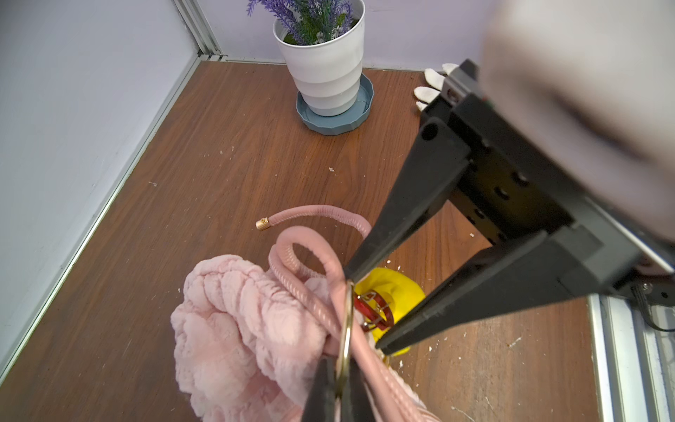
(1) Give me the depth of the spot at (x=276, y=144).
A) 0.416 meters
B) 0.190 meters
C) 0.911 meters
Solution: A)
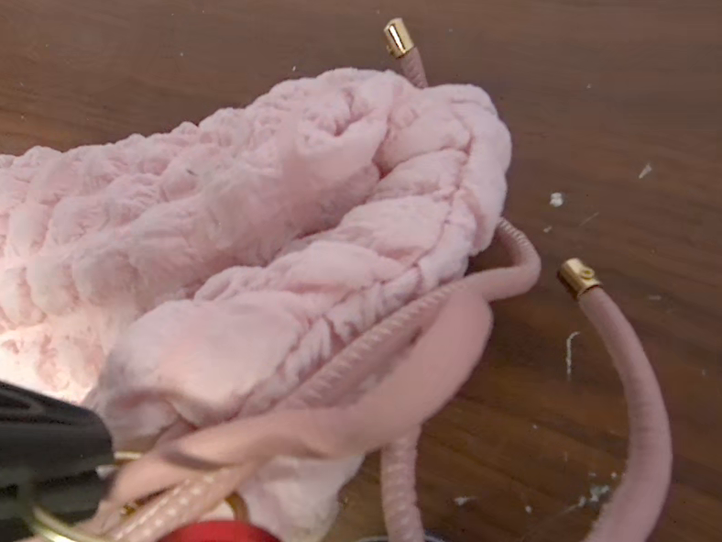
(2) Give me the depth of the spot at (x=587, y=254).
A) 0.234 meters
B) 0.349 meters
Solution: A)
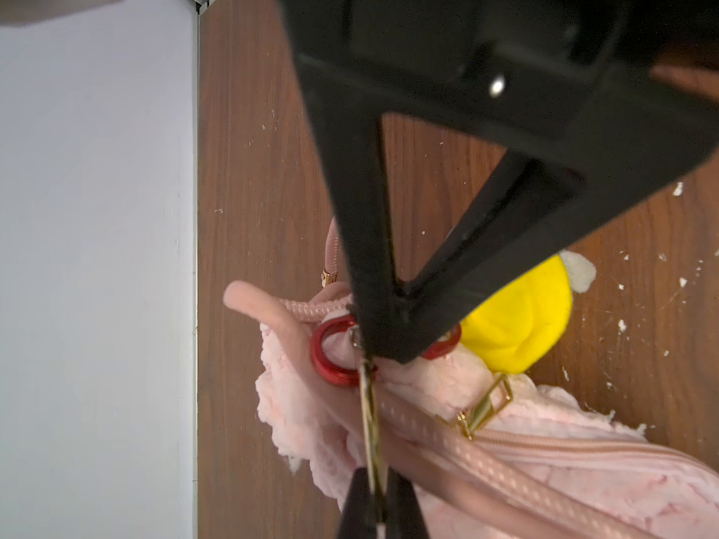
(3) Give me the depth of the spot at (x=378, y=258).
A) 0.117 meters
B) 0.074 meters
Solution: B)
